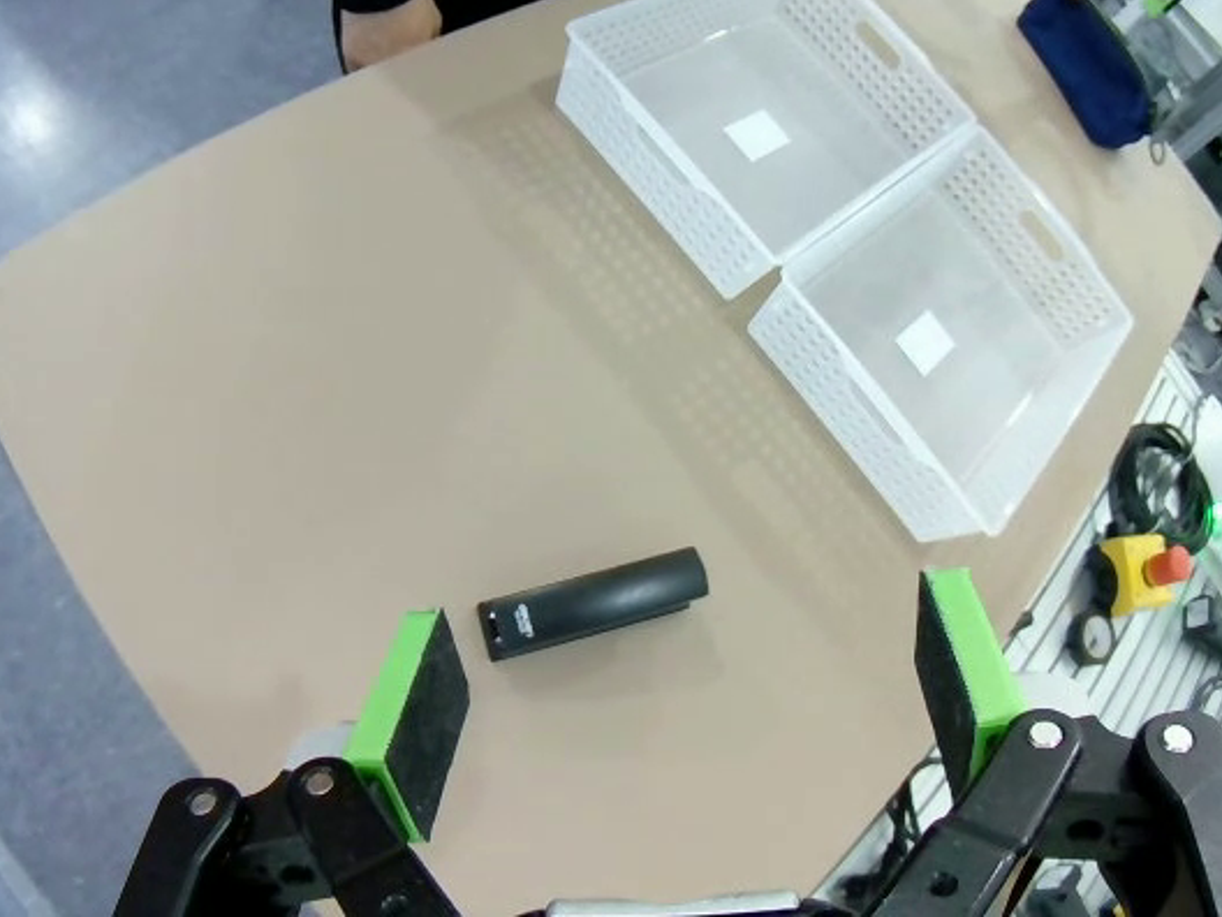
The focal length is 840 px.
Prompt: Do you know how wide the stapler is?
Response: 3.1 centimeters.

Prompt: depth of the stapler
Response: 41.6 centimeters.

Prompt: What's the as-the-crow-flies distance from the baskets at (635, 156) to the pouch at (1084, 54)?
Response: 64.4 centimeters.

